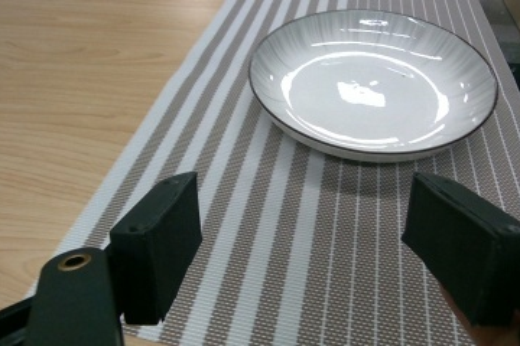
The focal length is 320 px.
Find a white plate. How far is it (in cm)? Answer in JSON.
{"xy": [374, 87], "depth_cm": 26.6}
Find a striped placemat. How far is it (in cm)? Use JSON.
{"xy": [306, 277], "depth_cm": 17.3}
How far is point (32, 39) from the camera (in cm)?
35.1
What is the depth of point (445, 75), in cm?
25.8
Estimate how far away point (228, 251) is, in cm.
18.4
